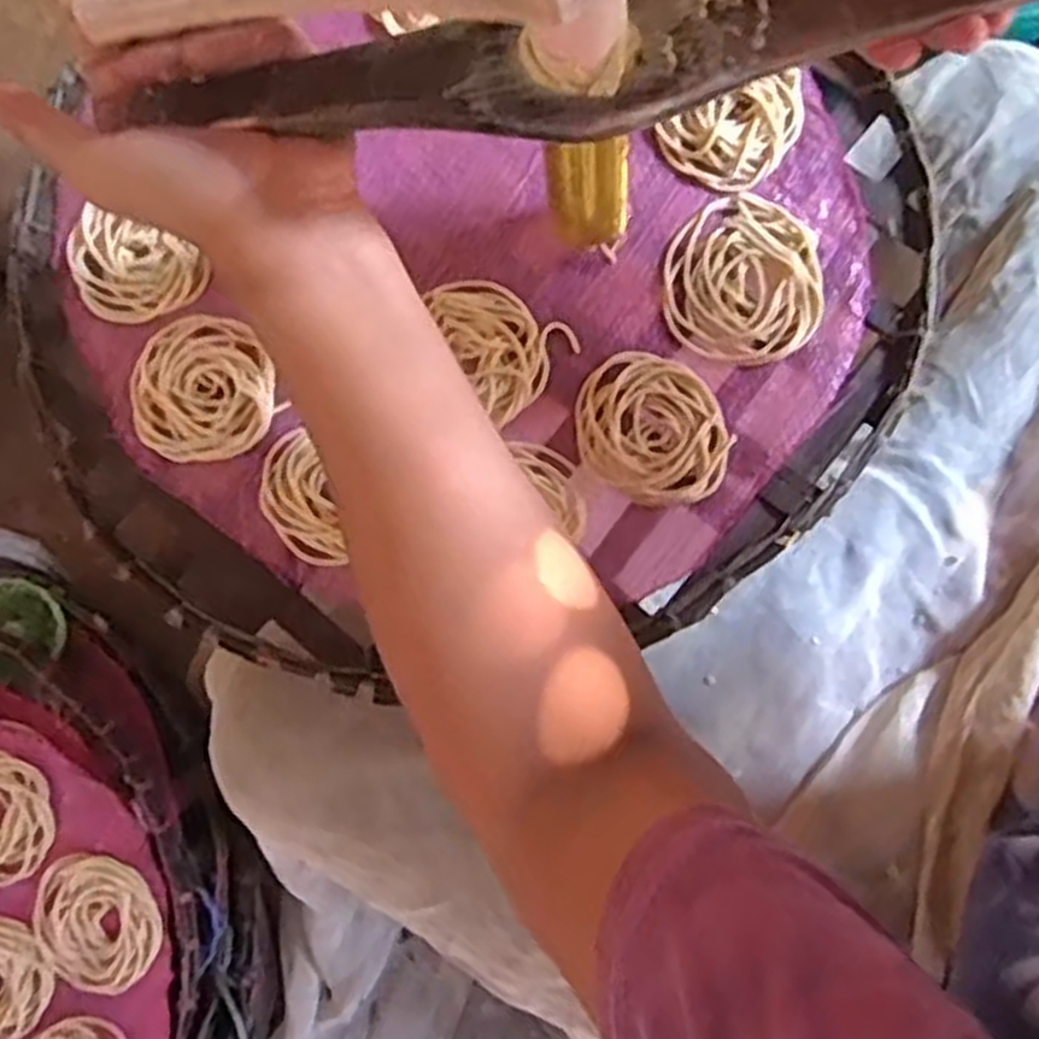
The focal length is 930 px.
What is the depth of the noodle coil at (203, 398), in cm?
41.2
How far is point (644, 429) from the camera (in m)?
0.40
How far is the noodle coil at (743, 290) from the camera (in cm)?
41.0
